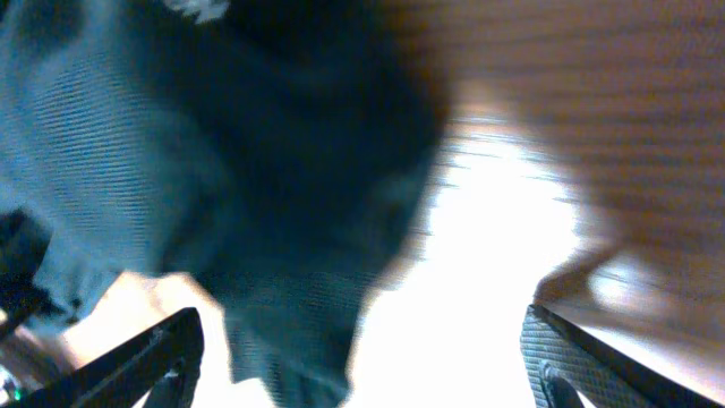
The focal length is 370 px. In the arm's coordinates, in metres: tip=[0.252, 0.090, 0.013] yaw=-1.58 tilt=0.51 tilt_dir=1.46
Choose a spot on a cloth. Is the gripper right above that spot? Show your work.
Cloth: at (306, 317)
Spot straight below the gripper: (358, 337)
Offset right in the image: about -0.005 m
Offset up in the image: about 0.014 m
Image right, in the arm's axes = (cos(yaw), sin(yaw)) = (cos(-1.58), sin(-1.58)) = (-0.009, -1.000)
Image up, in the arm's axes = (-sin(yaw), cos(yaw)) = (1.000, -0.009)
Move = offset right * image right + offset up * image up = -0.005 * (-0.009, -1.000) + 0.014 * (1.000, -0.009) = (0.014, 0.005) m
New position = tip + move = (0.252, 0.090) + (0.014, 0.005) = (0.266, 0.095) m
Length of the move = sqrt(0.014^2 + 0.005^2) = 0.015 m
Lined up (within 0.02 m)? 0.015 < 0.02, so yes
